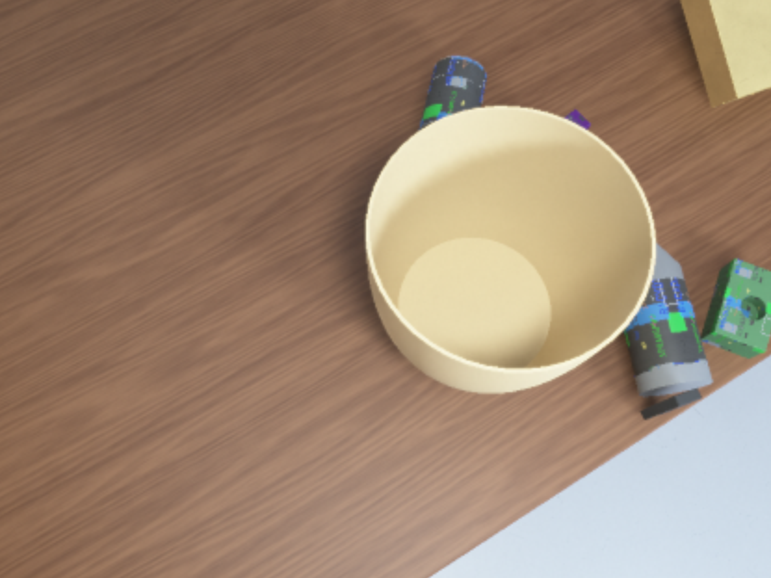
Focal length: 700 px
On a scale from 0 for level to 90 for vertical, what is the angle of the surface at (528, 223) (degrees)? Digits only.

74

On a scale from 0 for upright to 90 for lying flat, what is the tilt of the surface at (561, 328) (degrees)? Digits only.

19

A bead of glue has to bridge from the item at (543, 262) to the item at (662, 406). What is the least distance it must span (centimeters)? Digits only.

8

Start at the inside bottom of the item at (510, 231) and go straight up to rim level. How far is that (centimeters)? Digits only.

17

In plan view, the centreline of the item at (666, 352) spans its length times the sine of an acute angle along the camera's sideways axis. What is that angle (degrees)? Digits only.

11

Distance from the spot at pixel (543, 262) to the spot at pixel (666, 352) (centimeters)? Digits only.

13

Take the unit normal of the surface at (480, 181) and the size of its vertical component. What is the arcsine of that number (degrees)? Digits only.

9

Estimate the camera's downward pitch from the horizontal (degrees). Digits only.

71

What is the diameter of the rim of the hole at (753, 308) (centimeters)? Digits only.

2

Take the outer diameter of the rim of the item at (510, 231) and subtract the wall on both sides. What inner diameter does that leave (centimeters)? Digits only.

19

